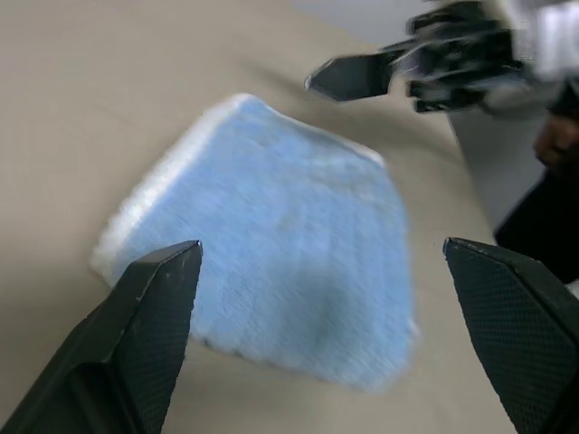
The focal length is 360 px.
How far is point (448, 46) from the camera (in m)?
0.210
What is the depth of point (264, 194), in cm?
19.8
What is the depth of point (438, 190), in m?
0.298
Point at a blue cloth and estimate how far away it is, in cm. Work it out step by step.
Position in the image: (294, 210)
Edge pixels: (145, 182), (412, 303)
Span in pixels = √((412 − 145)² + (303 − 182)²) = 293 px
Actual span ≈ 14.8 cm
Depth = focal length × actual span ÷ span in pixels = 360 × 14.8 ÷ 293 = 18.2 cm
